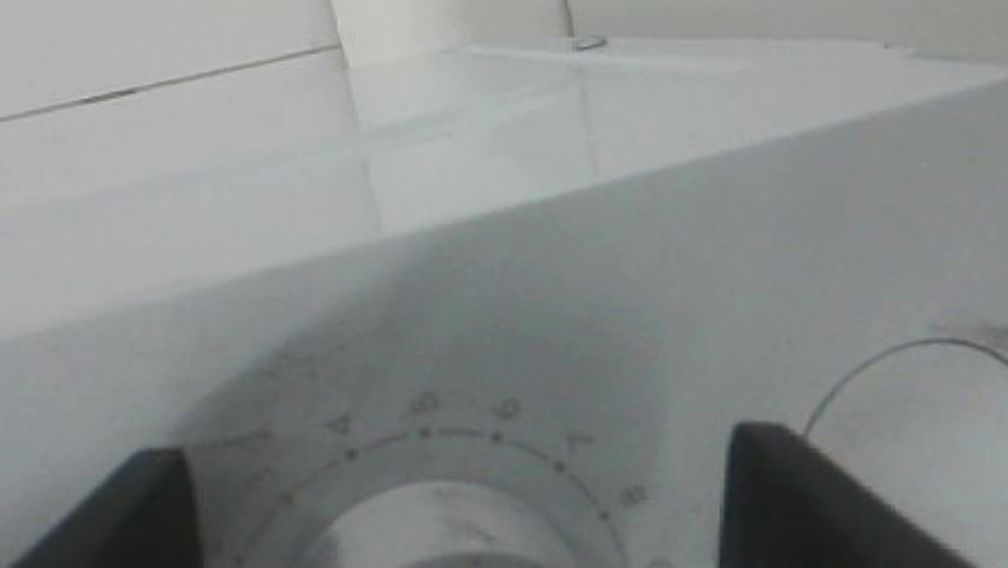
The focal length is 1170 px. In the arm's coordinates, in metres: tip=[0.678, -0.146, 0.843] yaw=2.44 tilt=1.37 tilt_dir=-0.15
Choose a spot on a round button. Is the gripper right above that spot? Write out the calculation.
Round button: pixel (927, 451)
Going straight down, the gripper lands at: (434, 521)
Error right in the picture ≈ 0.000 m
Error up in the picture ≈ -0.013 m (measured parallel to the ground, though from here the point appears above the landing spot)
Picture right, in the arm's axes = (cos(yaw), sin(yaw)) = (cos(2.44), sin(2.44)) = (-0.764, 0.645)
Picture up, in the arm's axes = (-sin(yaw), cos(yaw)) = (-0.645, -0.764)
Move = error right × picture right + error up × picture up = 0.000 × (-0.764, 0.645) + (-0.013) × (-0.645, -0.764) = (0.008, 0.010) m
New position = tip + move = (0.678, -0.146) + (0.008, 0.010) = (0.686, -0.136) m
Length of the move = √(0.008² + 0.010²) = 0.013 m
Lined up (within 0.02 m)? 0.013 < 0.02, so yes
